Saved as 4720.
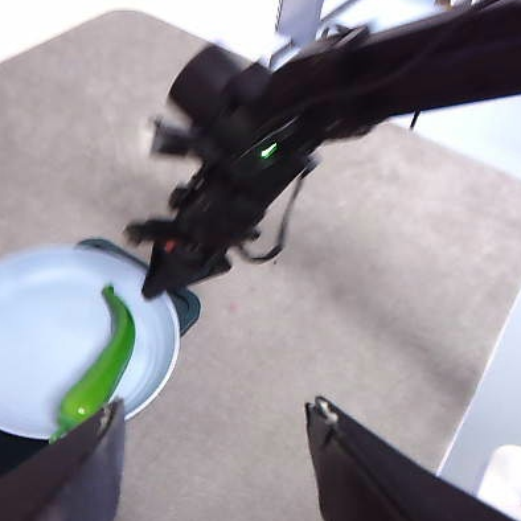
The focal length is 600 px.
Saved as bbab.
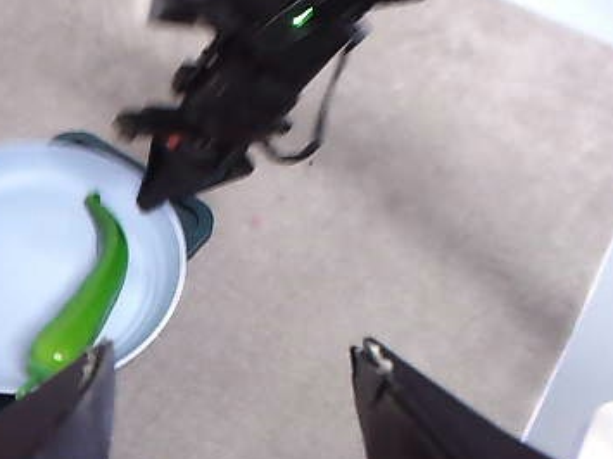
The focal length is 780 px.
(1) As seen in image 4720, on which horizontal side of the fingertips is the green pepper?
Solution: left
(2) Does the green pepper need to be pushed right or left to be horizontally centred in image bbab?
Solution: right
